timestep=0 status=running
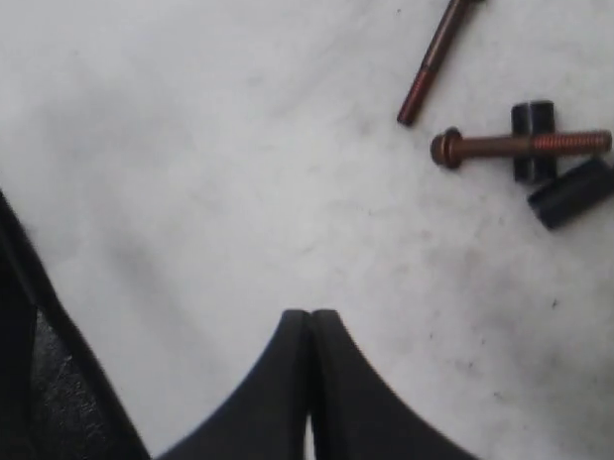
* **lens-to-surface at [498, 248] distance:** 0.238 m
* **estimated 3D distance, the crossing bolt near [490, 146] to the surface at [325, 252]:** 0.103 m
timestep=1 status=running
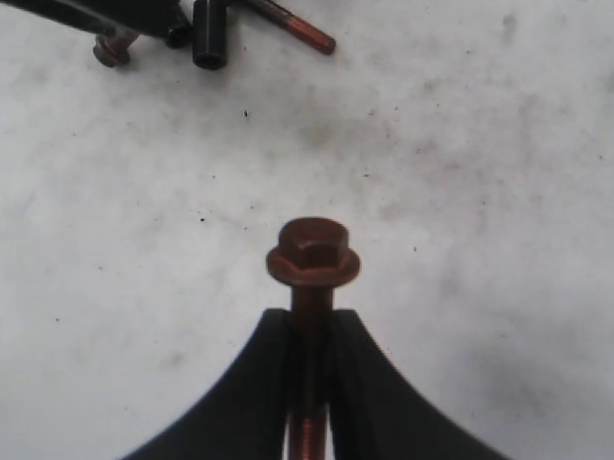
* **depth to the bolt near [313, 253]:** 0.100 m
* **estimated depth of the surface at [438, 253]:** 0.239 m
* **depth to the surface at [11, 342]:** 0.258 m
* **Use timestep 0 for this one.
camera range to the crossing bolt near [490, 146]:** 0.218 m
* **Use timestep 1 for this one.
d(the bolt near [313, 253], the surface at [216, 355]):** 0.162 m
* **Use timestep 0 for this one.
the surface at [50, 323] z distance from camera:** 0.345 m
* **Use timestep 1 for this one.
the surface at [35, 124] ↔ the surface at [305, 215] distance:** 0.163 m
